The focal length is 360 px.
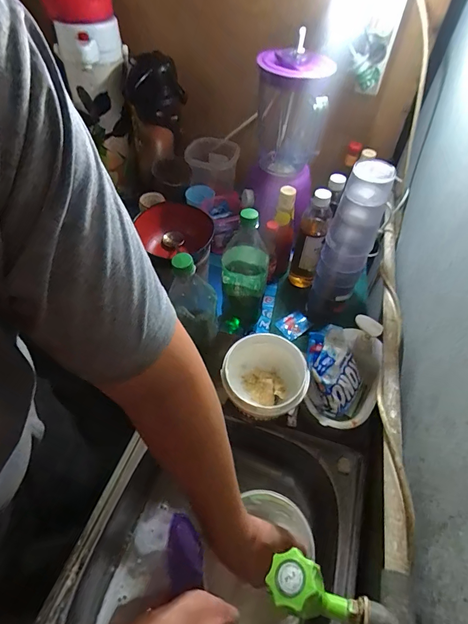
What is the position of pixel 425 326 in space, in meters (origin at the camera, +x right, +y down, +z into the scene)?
(0.297, 0.023, 0.552)

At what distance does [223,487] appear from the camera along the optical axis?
15.46 inches

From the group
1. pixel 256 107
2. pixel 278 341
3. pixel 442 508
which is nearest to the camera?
pixel 442 508

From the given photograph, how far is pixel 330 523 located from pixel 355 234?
1.768 feet

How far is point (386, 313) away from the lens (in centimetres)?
62.2

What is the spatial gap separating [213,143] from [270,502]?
33.47 inches

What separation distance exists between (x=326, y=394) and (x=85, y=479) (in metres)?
0.515

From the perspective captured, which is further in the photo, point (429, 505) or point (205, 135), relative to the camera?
point (205, 135)

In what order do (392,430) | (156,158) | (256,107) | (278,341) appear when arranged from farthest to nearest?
(156,158) → (256,107) → (278,341) → (392,430)

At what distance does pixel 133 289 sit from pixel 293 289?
62.3 centimetres

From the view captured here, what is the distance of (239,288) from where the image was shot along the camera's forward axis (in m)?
0.671

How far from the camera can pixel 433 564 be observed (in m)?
0.372

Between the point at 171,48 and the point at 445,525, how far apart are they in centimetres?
114.2

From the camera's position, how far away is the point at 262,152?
85.4 centimetres

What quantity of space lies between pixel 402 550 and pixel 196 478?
22.4 cm

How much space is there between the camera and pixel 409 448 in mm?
485

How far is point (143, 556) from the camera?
2.066 feet

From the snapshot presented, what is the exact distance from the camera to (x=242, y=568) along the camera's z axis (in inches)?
16.79

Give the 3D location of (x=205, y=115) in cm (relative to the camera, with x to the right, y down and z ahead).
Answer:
(-7.4, -51.0, 92.6)

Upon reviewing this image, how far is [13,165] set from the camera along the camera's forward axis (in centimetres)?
18.8

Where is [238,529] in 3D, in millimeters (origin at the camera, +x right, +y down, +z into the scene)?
(5, 251, 412)

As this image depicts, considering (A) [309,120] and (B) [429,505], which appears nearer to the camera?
(B) [429,505]

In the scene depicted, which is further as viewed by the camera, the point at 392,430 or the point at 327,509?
the point at 327,509
